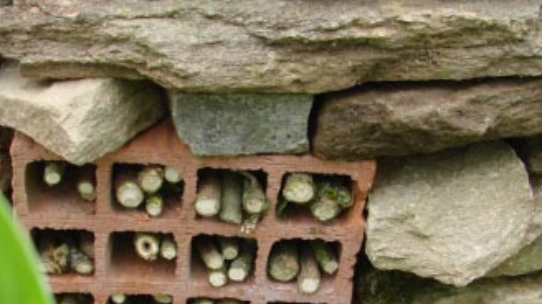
Q1. the depth at the gray stone at (x=306, y=28) (feet)? No need to be exact.
A1. 4 feet from the camera.

Q2. From the camera, how far is the brick hole at (x=321, y=192) (feet)? No need to be exact.
A2. About 4 feet.

